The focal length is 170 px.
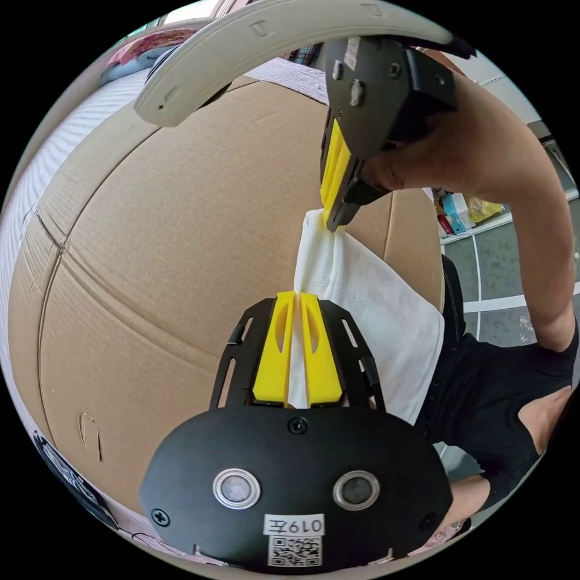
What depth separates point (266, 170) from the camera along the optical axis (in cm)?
30.3

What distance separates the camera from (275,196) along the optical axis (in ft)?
0.994

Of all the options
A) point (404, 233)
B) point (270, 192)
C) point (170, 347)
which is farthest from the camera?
point (404, 233)

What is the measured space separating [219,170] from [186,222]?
0.431ft

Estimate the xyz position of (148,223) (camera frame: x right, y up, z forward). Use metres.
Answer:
(-0.249, 0.123, 0.218)

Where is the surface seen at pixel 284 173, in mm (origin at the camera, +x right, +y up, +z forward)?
(-16, 263, 317)

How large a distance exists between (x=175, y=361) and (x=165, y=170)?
0.361m

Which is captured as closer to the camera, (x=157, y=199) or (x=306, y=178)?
(x=157, y=199)

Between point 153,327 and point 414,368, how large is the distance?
53.6 cm

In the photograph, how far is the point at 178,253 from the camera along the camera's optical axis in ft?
0.773

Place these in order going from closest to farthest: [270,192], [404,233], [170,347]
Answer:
[170,347] → [270,192] → [404,233]

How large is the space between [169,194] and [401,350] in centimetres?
55.7

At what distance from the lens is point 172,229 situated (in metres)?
0.234

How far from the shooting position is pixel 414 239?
0.451 meters

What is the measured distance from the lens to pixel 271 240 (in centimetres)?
29.1

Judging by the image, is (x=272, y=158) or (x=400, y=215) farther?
(x=400, y=215)

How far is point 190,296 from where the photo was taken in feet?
0.779

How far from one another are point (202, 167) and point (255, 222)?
0.171 meters

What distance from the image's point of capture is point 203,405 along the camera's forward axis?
0.222 meters

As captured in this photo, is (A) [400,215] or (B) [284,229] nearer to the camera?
(B) [284,229]

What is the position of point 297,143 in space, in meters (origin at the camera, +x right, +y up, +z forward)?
(0.014, 0.394, 0.341)

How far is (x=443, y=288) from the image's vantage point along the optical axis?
19.15 inches

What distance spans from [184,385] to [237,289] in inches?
7.12
